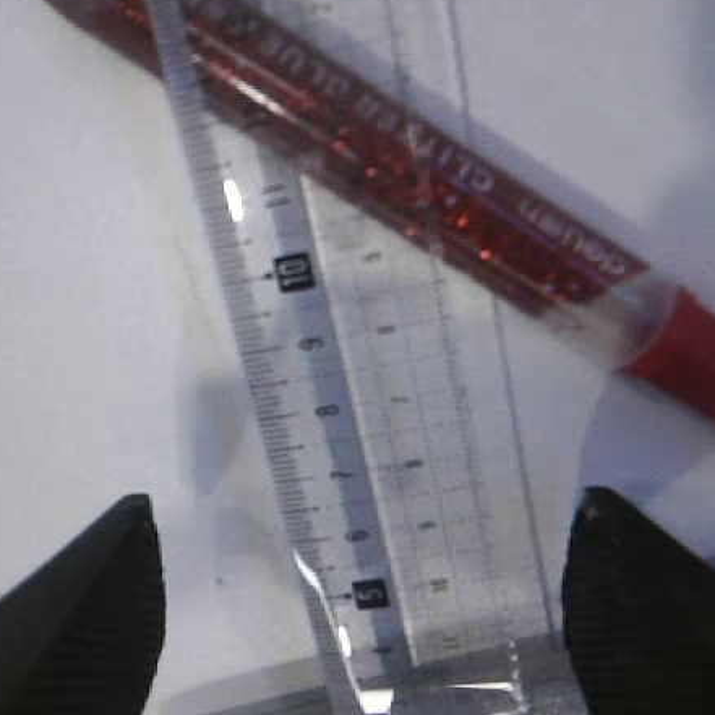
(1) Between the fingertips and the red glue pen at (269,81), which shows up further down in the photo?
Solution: The fingertips are further down in the photo.
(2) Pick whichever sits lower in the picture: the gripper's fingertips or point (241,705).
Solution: Point (241,705) is lower in the picture.
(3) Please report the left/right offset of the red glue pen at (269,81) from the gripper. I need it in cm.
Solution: About 1.1 cm to the left, I think.
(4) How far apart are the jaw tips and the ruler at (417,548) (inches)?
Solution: Roughly 0.4 in.
